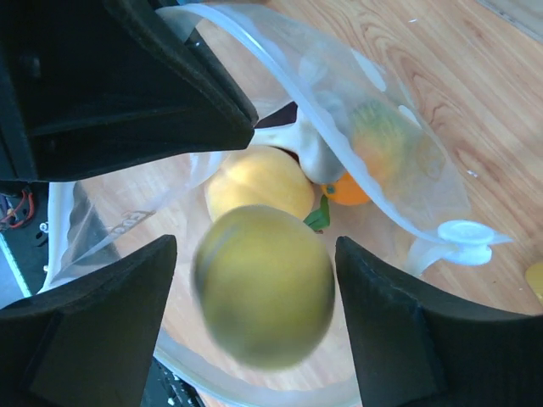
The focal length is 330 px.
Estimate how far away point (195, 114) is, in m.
0.114
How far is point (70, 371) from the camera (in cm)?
7.1
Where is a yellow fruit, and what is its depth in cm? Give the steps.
Position in the image: (263, 277)
Endpoints: (242, 207), (290, 365)
Size in pixels = sqrt((290 - 242)**2 + (365 - 207)**2) = 165 px
Physical size ~ 6.7 cm
Distance from the camera = focal length * physical size / size in pixels = 330 * 6.7 / 165 = 13.4 cm
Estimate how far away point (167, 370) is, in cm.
35.6
